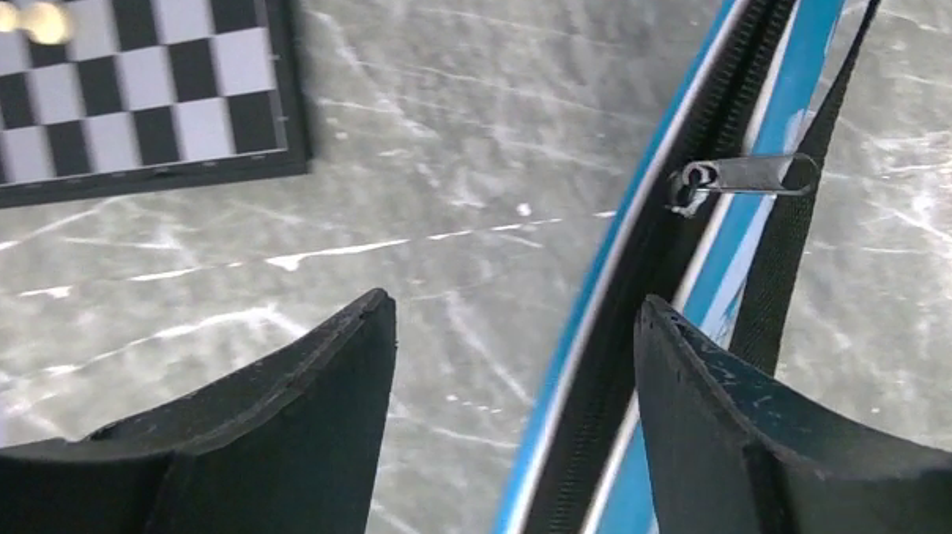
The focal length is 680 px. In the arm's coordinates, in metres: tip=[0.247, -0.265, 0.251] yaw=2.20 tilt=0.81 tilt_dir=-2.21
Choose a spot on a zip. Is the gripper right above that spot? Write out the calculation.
Zip: at (664, 237)
Where the gripper would land: (658, 208)
Error right in the picture ≈ 0.030 m
Error up in the picture ≈ 0.015 m (measured in the arm's xy plane; from this camera angle, the point appears below the landing spot)
Picture right, in the arm's axes = (cos(yaw), sin(yaw)) = (cos(2.20), sin(2.20)) = (-0.589, 0.808)
Picture up, in the arm's axes = (-sin(yaw), cos(yaw)) = (-0.808, -0.589)
Move = error right × picture right + error up × picture up = 0.030 × (-0.589, 0.808) + 0.015 × (-0.808, -0.589) = (-0.030, 0.015) m
Target = tip + move = (0.247, -0.265) + (-0.030, 0.015) = (0.217, -0.250) m
Length of the move = √((-0.030)² + 0.015²) = 0.034 m
Lined up (within 0.02 m)? 0.034 ≥ 0.02, so no
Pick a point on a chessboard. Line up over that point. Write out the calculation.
Chessboard: at (153, 104)
Where the gripper would land: (658, 208)
Error right in the picture ≈ -0.308 m
Error up in the picture ≈ 0.055 m
Picture right, in the arm's axes = (cos(yaw), sin(yaw)) = (cos(2.20), sin(2.20)) = (-0.589, 0.808)
Picture up, in the arm's axes = (-sin(yaw), cos(yaw)) = (-0.808, -0.589)
Move = error right × picture right + error up × picture up = -0.308 × (-0.589, 0.808) + 0.055 × (-0.808, -0.589) = (0.137, -0.281) m
Target = tip + move = (0.247, -0.265) + (0.137, -0.281) = (0.384, -0.546) m
Length of the move = √(0.137² + (-0.281)²) = 0.313 m
Already lined up (within 0.02 m)? 0.313 ≥ 0.02, so no
